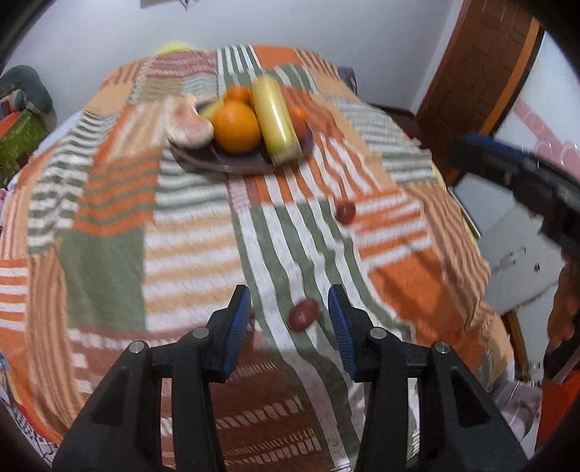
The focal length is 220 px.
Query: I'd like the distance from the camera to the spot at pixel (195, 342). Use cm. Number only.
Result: 6.8
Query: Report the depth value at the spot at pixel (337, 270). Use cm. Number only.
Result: 18.6
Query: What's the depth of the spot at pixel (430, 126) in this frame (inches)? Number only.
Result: 64.0
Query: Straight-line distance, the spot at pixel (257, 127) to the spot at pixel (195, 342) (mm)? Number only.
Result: 219
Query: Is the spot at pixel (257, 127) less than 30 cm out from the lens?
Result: Yes.
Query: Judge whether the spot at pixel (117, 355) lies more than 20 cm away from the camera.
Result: No.
